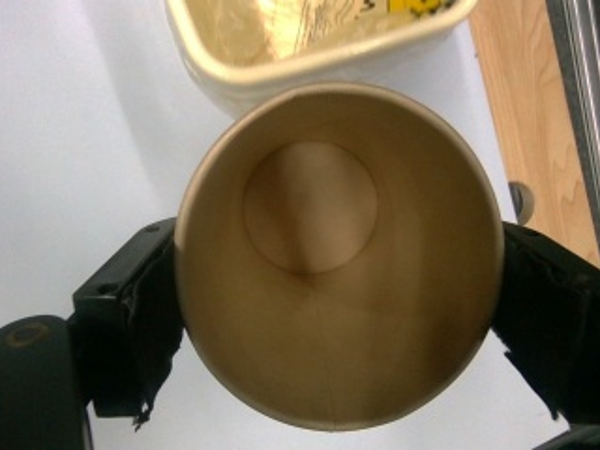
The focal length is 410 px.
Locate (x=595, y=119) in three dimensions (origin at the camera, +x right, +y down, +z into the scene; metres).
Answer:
(0.793, -0.285, 1.099)

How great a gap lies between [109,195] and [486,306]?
30.7 cm

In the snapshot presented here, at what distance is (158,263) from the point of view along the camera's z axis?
7.7 cm

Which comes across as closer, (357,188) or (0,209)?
(357,188)

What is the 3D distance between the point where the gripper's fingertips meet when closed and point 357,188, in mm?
60

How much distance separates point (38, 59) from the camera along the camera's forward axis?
0.30 m

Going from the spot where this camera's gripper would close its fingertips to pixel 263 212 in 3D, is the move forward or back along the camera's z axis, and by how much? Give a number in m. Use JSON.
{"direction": "forward", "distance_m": 0.056}

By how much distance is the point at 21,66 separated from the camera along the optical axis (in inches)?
11.85

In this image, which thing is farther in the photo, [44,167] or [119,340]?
[44,167]

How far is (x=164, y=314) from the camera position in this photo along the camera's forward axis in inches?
3.14

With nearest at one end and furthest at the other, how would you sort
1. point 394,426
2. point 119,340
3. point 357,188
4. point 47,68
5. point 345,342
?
point 119,340, point 345,342, point 357,188, point 47,68, point 394,426

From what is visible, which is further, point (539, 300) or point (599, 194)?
point (599, 194)

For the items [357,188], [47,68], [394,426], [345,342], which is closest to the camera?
[345,342]

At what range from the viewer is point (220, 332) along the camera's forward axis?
9.1 centimetres

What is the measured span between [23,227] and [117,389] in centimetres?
30.8

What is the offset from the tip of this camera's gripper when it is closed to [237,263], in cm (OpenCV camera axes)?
(-2.8, 0.6, 2.3)

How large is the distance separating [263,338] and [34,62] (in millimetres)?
313

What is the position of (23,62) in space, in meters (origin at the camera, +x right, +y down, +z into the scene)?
(-0.208, -0.122, 0.301)

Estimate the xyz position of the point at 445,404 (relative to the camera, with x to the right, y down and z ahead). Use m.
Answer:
(0.144, 0.178, 0.405)

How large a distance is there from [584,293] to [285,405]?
6.1cm

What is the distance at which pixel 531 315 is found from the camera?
8.1 cm

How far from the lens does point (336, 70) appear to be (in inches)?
8.21

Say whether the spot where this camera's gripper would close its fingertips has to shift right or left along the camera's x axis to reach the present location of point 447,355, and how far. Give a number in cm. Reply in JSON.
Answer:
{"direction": "right", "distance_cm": 2.6}

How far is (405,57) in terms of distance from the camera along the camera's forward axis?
1.158 feet

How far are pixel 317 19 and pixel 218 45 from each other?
0.08 metres

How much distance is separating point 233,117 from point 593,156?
1.16 meters

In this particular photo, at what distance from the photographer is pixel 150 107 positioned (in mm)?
321
